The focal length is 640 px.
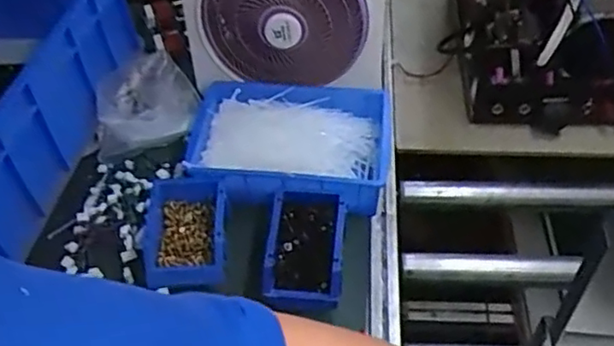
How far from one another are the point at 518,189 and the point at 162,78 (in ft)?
2.032

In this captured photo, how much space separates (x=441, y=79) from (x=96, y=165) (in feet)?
2.040

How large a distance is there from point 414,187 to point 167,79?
0.454 m

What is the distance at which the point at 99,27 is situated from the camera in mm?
1059

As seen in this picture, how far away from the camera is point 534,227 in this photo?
1124 millimetres

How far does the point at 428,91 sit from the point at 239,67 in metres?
0.356

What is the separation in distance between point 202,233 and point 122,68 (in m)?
0.371

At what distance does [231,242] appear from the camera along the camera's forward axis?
0.846m

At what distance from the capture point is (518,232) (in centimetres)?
113.7

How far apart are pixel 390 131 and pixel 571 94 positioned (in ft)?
1.018

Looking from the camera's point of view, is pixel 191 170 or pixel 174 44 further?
pixel 174 44

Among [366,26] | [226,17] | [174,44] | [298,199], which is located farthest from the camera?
[174,44]

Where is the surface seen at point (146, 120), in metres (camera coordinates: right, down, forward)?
(-0.257, -0.084, 1.030)

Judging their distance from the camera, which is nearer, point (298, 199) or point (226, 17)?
point (298, 199)

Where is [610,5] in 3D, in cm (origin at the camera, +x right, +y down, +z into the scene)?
(49.6, -27.4, 105.4)

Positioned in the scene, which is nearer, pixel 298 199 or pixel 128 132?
pixel 298 199

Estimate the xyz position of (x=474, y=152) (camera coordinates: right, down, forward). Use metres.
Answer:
(0.293, -0.035, 1.128)

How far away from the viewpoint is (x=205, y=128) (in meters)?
0.976

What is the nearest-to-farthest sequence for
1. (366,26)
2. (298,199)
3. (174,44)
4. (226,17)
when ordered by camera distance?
(298,199) < (366,26) < (226,17) < (174,44)

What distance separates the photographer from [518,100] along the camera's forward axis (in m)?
1.088

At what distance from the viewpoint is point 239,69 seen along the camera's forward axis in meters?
1.219

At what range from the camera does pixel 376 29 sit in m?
1.046

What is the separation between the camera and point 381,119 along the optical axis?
1025 mm
